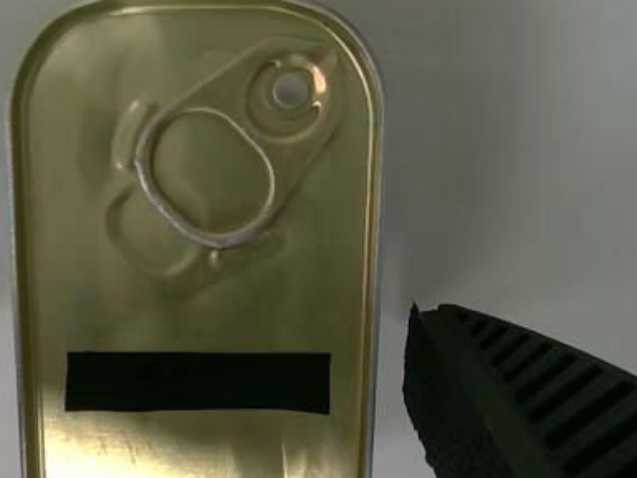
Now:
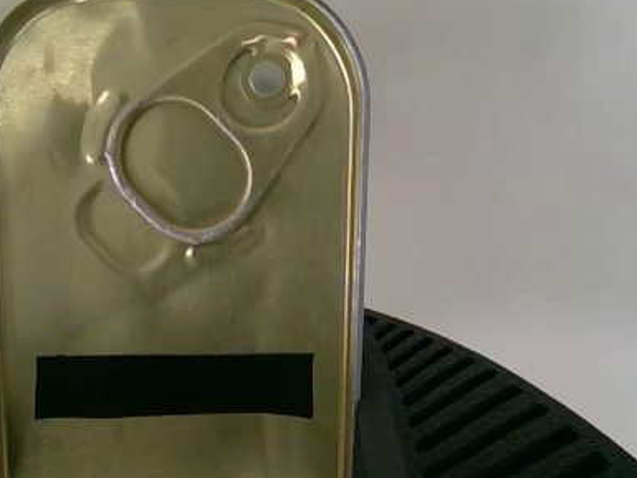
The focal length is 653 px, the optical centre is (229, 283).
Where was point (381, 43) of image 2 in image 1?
out of view
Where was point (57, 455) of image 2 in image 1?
moved
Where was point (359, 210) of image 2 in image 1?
moved
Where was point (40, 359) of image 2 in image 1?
moved
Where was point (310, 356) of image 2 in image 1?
moved
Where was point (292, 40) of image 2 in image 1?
moved
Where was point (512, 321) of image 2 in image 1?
out of view
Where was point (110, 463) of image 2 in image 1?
moved
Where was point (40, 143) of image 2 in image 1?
moved
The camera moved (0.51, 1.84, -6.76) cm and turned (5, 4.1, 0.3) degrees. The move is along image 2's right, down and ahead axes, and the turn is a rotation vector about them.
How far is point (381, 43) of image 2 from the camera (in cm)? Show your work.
Match in image 1: out of view, so can't triangulate
Depth ≈ 21.9 cm
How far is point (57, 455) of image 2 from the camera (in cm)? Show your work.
Match in image 1: it moved, so can't triangulate
Depth ≈ 9.4 cm
